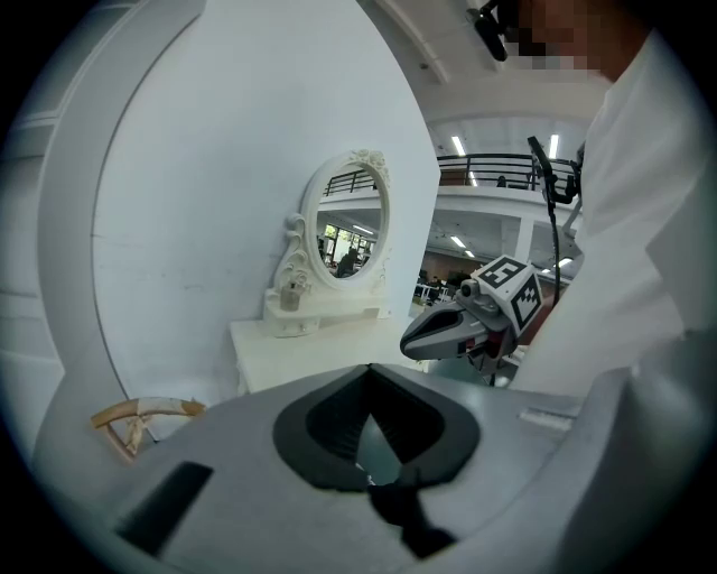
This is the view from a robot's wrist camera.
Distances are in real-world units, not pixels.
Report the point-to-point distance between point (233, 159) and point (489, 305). It's about 80.9 centimeters.
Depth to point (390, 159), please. That's 90.6 centimeters.
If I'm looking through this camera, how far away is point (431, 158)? Approximately 126.2 centimeters.
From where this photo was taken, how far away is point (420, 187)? Around 122.9 centimeters.
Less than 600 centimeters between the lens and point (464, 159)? yes
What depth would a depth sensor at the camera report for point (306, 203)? It's about 61.4 centimeters away.
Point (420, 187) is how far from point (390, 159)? approx 44.5 centimeters
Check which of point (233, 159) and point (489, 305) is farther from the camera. My answer is point (233, 159).
